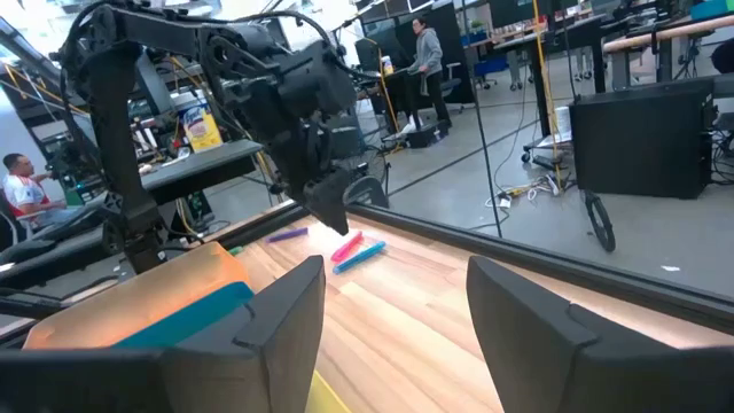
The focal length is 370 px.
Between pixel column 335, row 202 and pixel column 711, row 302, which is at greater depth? Pixel column 335, row 202.
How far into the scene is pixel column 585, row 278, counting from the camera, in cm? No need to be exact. 36cm.
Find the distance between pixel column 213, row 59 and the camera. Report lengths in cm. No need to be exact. 41cm.
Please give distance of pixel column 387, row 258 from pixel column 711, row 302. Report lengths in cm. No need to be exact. 34cm.
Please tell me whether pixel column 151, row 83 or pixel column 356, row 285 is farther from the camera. Pixel column 151, row 83.
